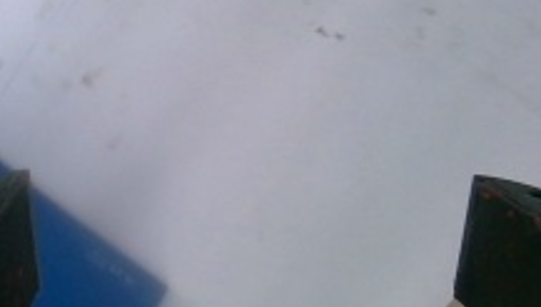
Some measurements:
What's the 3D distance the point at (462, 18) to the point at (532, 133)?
They're about 3.3 in apart.
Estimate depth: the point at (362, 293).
It's 14.1 in away.
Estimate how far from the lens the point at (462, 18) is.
Somewhere near 13.7 in.
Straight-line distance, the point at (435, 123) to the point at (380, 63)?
Looks like 2.0 in.
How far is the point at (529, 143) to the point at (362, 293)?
Close to 5.4 in.
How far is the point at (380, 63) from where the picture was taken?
That's 13.7 in.
